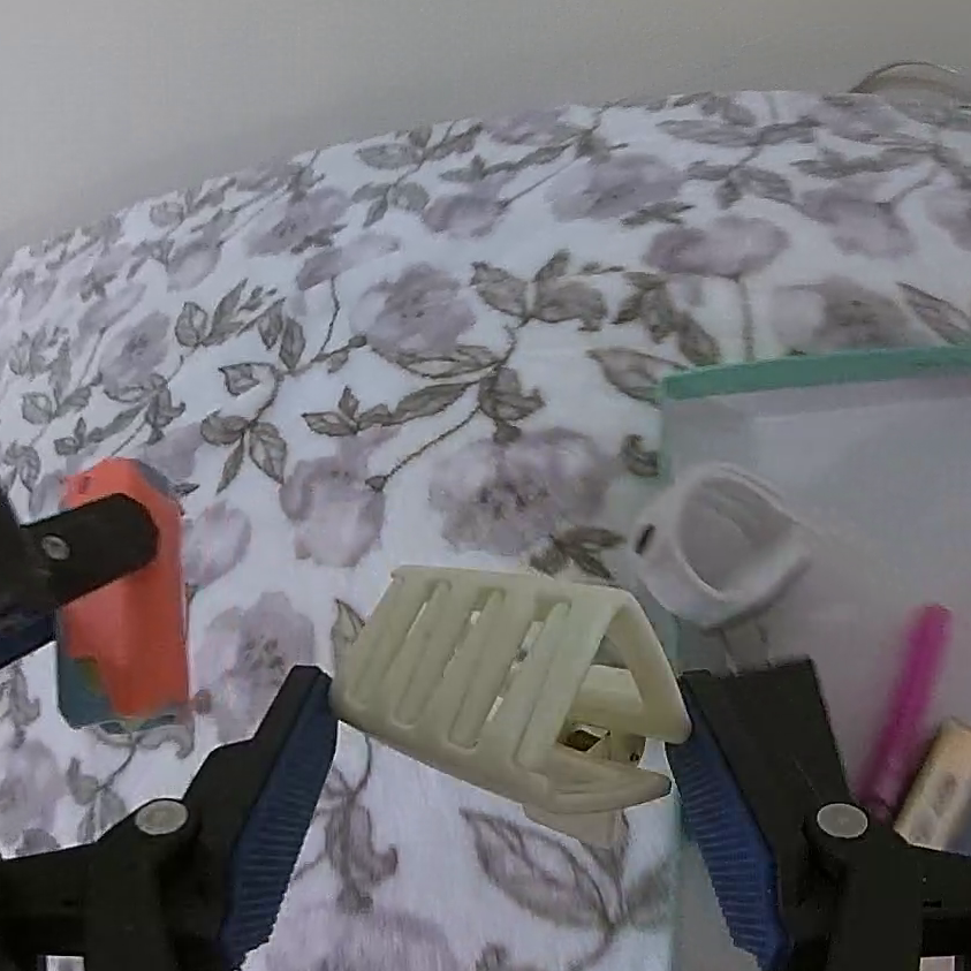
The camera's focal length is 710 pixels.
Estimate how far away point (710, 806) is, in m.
0.090
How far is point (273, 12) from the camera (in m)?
0.415
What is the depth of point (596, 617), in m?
0.100
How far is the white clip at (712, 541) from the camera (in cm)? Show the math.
Physical span ≈ 4.8 cm
Edge pixels: (664, 488), (769, 605)
Span in pixels = √((769 − 664)² + (605 − 488)²) = 157 px
Depth = focal length × physical span / span in pixels = 710 × 4.8 / 157 = 21.7 cm
